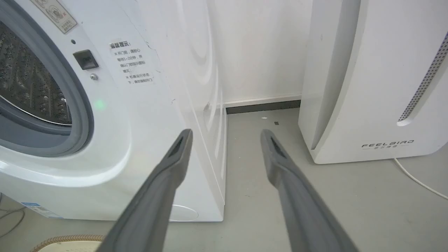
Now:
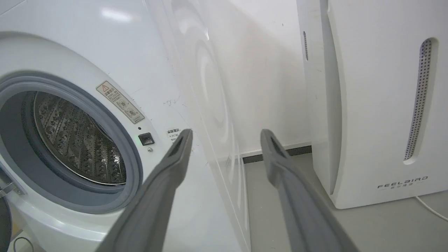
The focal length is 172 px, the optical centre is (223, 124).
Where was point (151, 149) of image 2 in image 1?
[95, 77]
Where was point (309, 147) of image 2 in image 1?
[298, 101]
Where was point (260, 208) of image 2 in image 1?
[238, 159]
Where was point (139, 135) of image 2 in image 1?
[74, 54]
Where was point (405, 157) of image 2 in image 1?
[400, 118]
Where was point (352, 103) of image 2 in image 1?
[367, 45]
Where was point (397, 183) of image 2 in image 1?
[382, 144]
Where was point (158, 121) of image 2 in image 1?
[95, 27]
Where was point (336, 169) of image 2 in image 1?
[324, 125]
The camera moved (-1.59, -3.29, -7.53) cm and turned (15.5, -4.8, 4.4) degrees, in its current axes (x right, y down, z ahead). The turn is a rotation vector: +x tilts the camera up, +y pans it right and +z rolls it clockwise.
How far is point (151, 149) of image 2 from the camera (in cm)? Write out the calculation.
Same point in image 1: (95, 77)
Lens distortion: small
With the camera's turn undone = (95, 77) rotated by (-15.5, 4.8, -4.4) degrees = (118, 134)
Parallax in x = 118 − 151 = -33 px
Pixels from centre = 118 − 223 = -105 px
Depth = (focal length × move right − pixels from centre × move ahead) ÷ parallax = (172 × (-1.59) − (-105) × (-7.53)) ÷ (-33) = (-273.48 − 790.65) ÷ (-33) = -1064.13 ÷ (-33) = 32.2 cm
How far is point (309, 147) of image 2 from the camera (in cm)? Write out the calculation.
Same point in image 1: (298, 101)
Lens distortion: small
With the camera's turn undone = (298, 101) rotated by (-15.5, 4.8, -4.4) degrees = (315, 141)
Parallax in x = 315 − 309 = 6 px, too small to triangulate
Depth ≈ 84.3 cm
